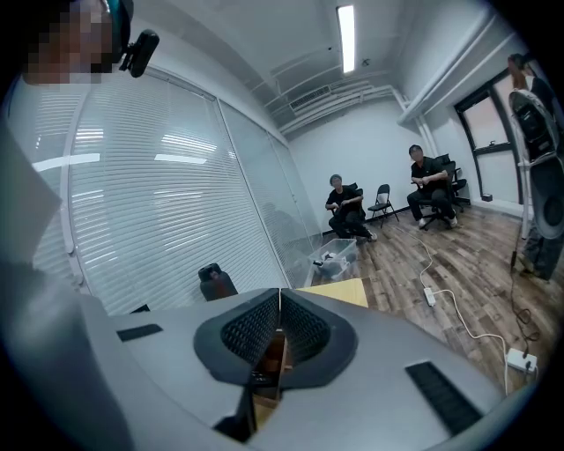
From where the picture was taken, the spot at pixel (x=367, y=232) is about 197.9 centimeters away.
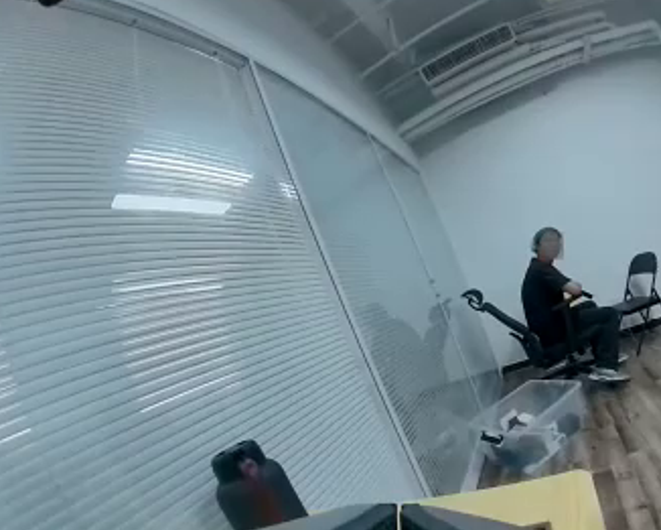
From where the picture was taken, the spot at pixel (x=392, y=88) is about 293.2 centimeters away.
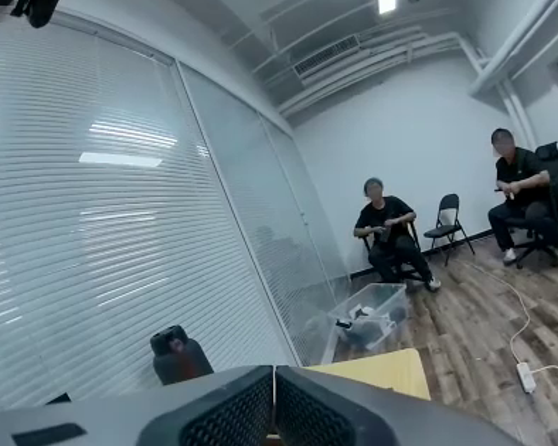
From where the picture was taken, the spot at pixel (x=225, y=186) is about 111.9 centimeters away.
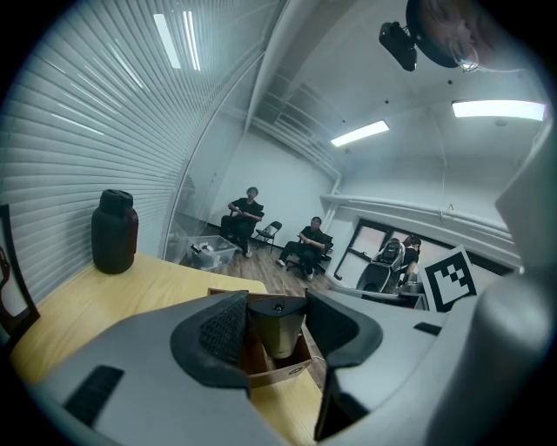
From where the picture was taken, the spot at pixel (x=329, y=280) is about 296.2 centimeters away.
